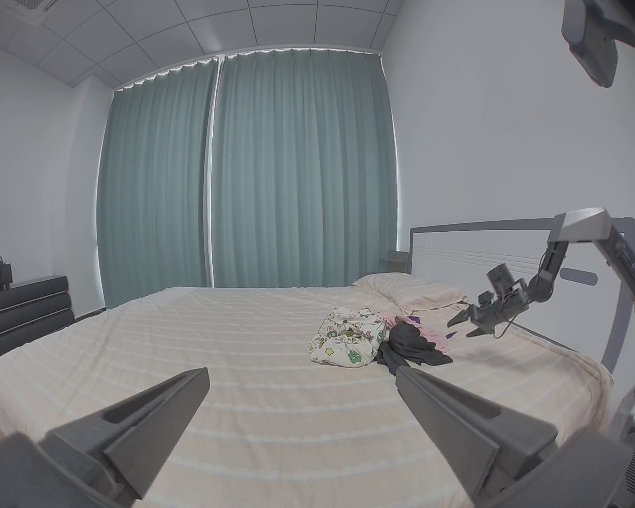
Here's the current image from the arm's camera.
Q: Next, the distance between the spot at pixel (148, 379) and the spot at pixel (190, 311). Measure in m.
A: 0.593
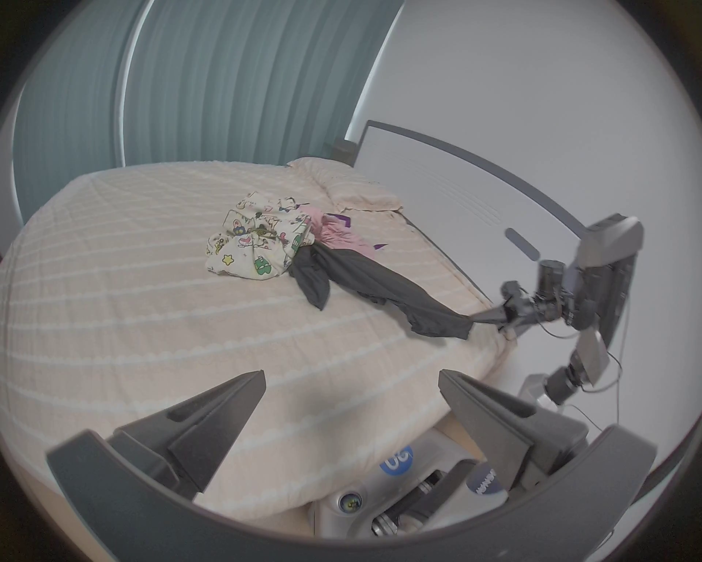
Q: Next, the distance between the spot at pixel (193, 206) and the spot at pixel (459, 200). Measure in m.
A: 1.015
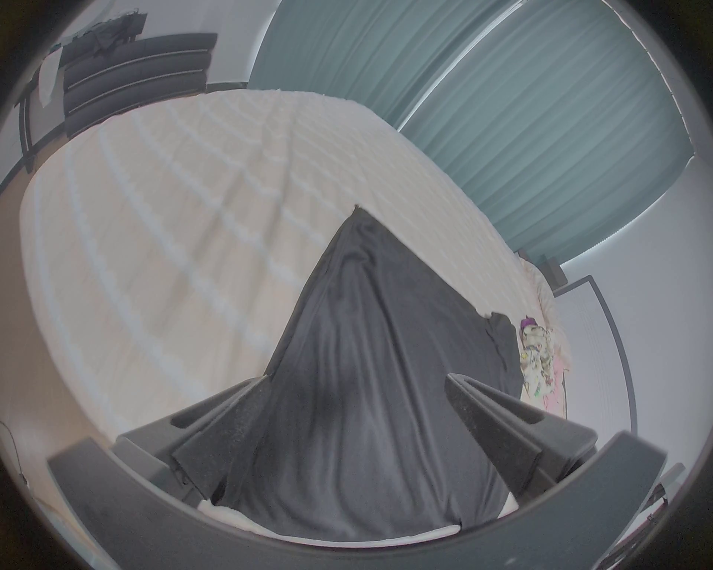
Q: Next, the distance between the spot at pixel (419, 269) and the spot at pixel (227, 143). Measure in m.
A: 0.414
